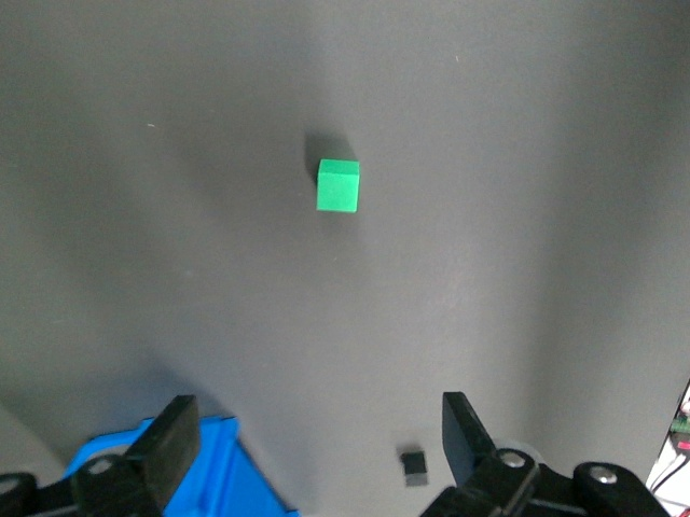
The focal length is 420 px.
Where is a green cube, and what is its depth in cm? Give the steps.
Position in the image: (339, 175)
Opposite edges: (336, 210), (339, 161)
Size in pixels = √((339 − 336)² + (210 − 161)²) = 49 px
Actual size ≈ 4.5 cm
Depth = focal length × actual size ÷ size in pixels = 420 × 4.5 ÷ 49 = 38.6 cm
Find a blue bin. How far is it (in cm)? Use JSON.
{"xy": [223, 485], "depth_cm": 50.5}
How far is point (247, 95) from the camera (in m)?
0.357
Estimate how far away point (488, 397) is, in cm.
56.8
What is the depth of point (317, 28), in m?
0.329
